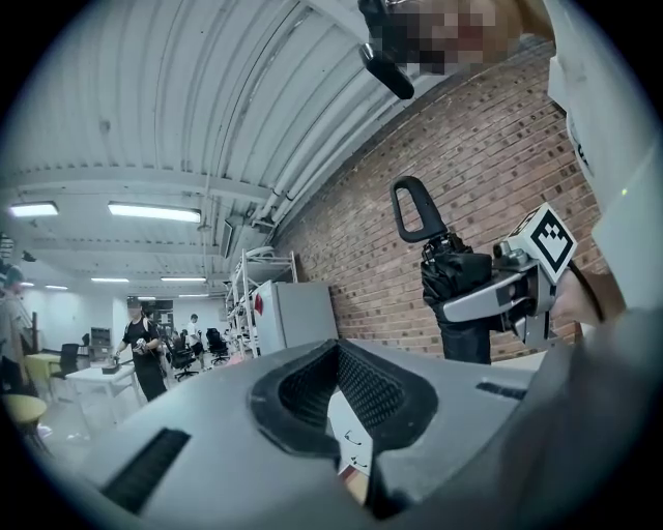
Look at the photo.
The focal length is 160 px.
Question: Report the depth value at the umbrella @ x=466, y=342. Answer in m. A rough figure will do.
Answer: The camera is 0.13 m from the umbrella @ x=466, y=342.

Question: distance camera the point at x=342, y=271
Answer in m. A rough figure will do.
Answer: About 1.38 m.

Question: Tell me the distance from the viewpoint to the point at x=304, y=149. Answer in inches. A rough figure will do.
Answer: About 45 in.

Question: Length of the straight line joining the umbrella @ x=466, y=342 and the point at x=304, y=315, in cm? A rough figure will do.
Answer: That's roughly 114 cm.

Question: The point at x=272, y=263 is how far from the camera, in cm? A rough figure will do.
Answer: It's roughly 175 cm from the lens.

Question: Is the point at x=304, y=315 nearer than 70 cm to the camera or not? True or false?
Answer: False.

